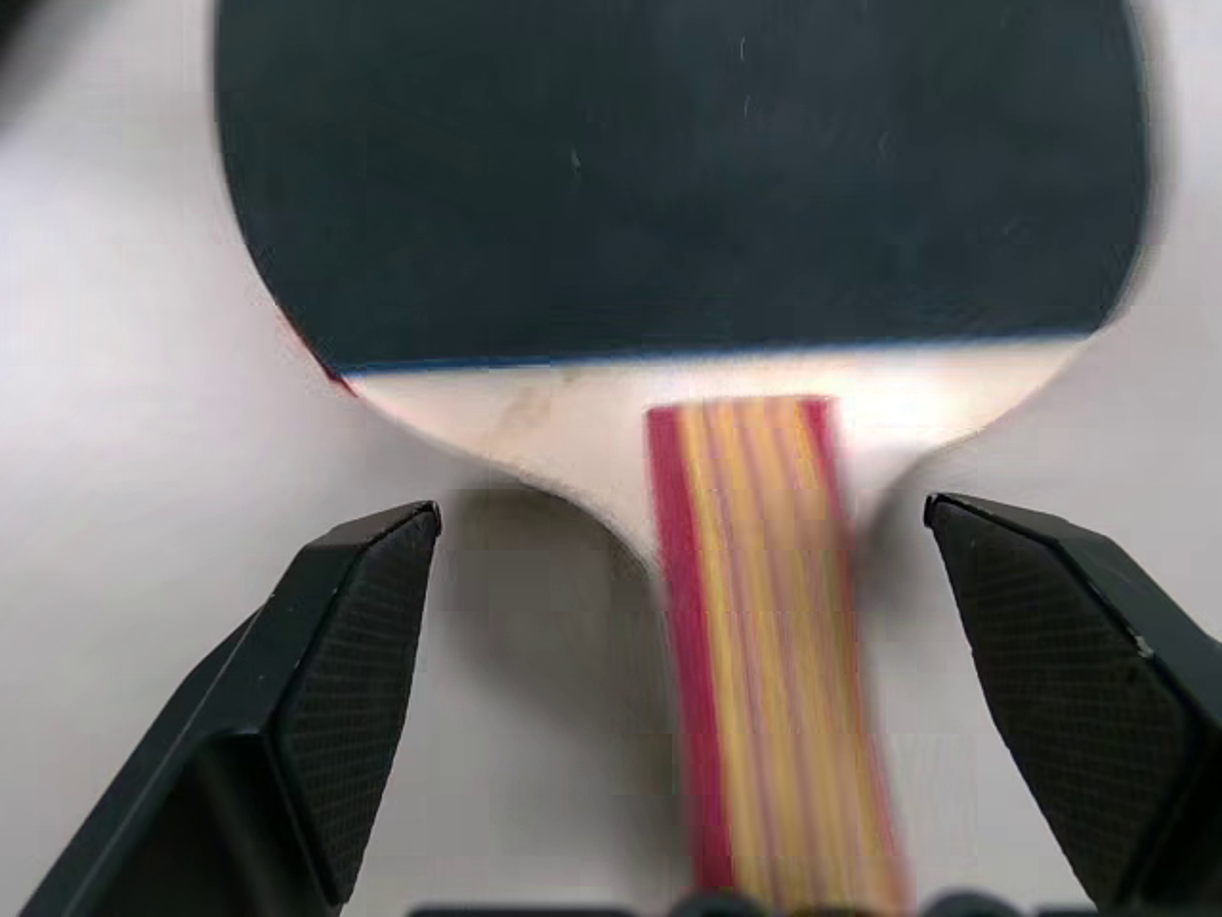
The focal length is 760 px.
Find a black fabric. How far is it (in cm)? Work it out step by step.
Position in the image: (944, 180)
Edge pixels: (230, 185), (1146, 185)
Apparent span = 1146 - 230 = 916 px
Actual span ~ 14.1 cm
Distance from the camera = focal length * actual span / apparent span = 760 * 14.1 / 916 = 11.7 cm
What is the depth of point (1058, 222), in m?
0.12
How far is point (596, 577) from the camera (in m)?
0.12
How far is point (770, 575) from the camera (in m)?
0.10
